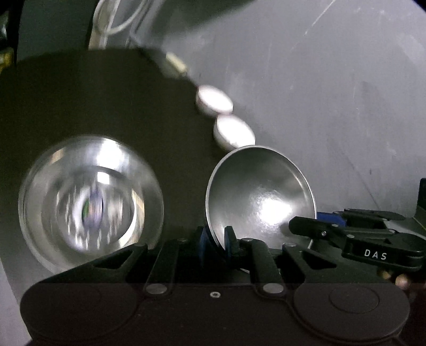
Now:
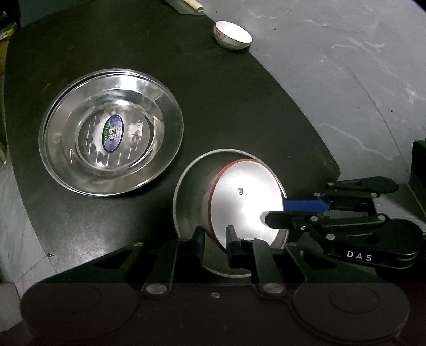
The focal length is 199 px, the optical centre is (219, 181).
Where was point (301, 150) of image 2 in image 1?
hidden
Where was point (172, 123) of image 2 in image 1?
[152, 205]
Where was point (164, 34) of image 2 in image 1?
[148, 98]
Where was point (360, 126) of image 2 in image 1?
[340, 191]
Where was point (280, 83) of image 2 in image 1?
hidden
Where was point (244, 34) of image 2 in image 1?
[226, 101]
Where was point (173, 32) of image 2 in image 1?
[157, 96]
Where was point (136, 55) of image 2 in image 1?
[120, 119]
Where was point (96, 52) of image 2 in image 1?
[81, 109]
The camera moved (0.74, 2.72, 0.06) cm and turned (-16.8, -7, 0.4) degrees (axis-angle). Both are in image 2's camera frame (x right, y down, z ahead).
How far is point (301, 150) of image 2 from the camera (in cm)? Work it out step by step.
In image 1: hidden, so can't triangulate
Depth ≈ 33.3 cm
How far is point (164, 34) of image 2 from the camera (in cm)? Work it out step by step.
In image 1: (148, 98)
Lens distortion: too large to triangulate
Depth ≈ 29.2 cm
